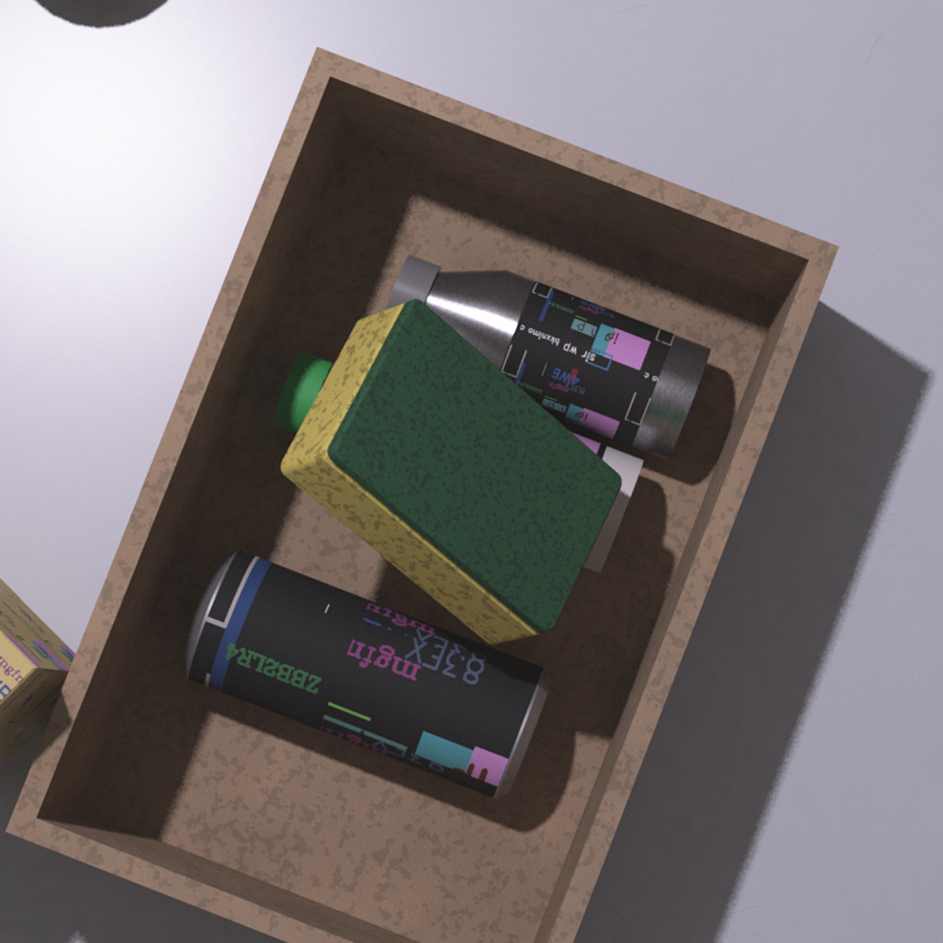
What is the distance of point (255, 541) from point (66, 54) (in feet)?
0.683

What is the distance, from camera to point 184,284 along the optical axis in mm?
1257

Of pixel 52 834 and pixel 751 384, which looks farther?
pixel 751 384

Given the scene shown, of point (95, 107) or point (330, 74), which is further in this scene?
point (95, 107)

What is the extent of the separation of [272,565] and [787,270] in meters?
0.224

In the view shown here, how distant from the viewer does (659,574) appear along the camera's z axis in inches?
49.01

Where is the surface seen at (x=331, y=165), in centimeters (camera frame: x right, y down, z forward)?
(-5.5, -12.0, 125.5)

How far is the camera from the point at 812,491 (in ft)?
4.101

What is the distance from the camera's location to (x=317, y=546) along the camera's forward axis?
124.6cm

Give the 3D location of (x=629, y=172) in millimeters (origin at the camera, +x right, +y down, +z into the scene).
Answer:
(56, -107, 1139)

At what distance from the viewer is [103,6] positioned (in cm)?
126.6

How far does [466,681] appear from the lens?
1.191 metres

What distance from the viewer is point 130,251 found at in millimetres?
1258

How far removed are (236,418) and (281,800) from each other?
0.492 ft

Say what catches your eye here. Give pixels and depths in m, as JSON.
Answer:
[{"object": "sponge", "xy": [453, 473], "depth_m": 1.126}, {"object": "can", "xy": [365, 672], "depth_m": 1.189}]

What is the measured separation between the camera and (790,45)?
4.146 feet

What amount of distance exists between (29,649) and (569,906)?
209 millimetres
